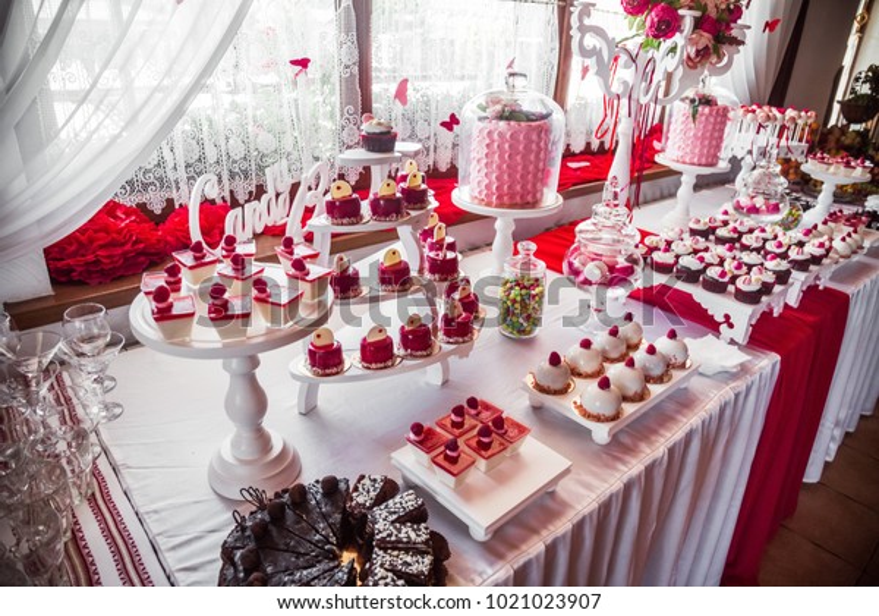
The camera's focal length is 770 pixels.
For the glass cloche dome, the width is 0.22 m.
